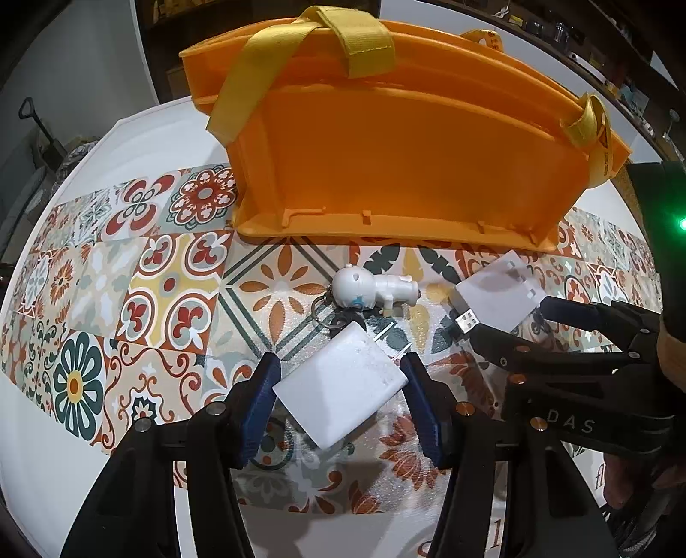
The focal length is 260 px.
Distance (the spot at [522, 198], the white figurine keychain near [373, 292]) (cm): 13.6
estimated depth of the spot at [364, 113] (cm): 10.5
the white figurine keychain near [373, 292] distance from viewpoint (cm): 15.2
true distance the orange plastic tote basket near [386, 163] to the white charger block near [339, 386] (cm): 12.2
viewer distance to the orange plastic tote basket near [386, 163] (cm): 13.9
